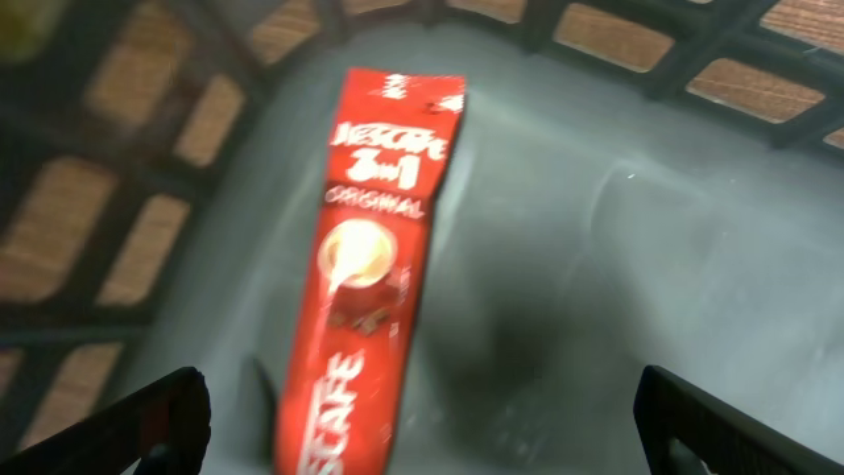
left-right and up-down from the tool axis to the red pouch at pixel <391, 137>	left by 8 millimeters; up by 45 millimeters
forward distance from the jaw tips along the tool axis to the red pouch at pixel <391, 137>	49 millimeters
